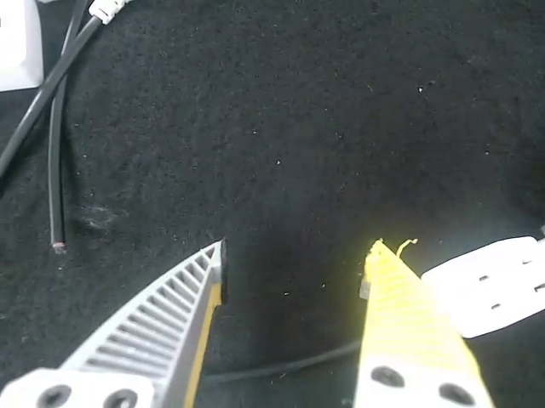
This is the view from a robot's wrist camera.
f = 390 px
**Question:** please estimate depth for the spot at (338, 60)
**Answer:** Roughly 19.4 centimeters from the viewpoint.

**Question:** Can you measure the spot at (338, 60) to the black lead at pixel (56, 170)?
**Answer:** Around 13.9 centimeters.

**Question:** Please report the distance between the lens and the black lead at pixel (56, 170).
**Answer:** 15.9 centimeters, roughly.

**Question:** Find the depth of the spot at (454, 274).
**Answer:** I'd estimate 15.5 centimeters.

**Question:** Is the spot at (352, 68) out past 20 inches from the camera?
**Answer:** no

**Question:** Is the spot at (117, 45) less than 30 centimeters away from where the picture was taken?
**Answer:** yes

